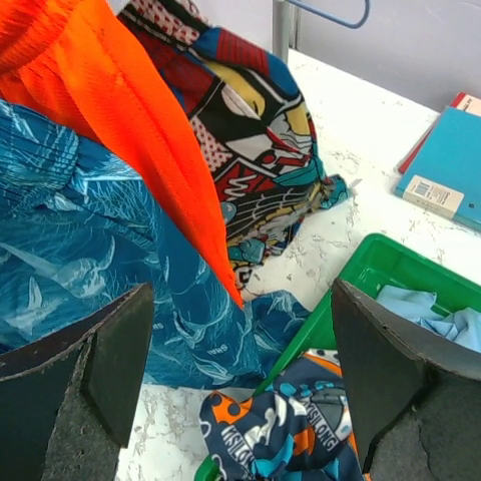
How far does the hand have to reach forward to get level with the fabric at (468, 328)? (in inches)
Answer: 5.3
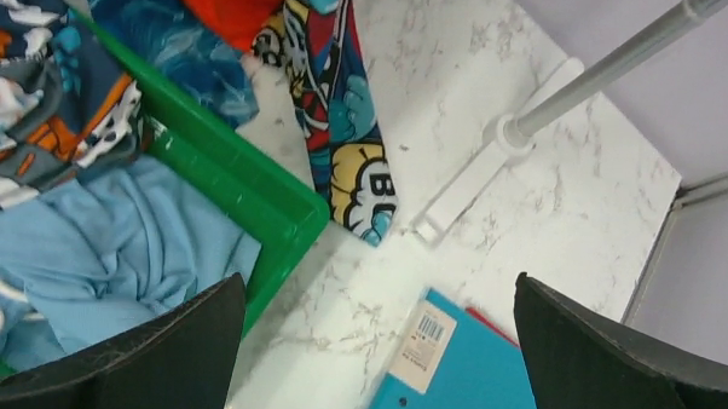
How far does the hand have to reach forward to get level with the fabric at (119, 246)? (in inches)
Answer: 5.6
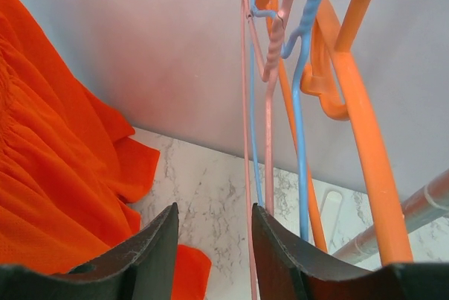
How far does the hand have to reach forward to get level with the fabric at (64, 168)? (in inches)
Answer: 3.5
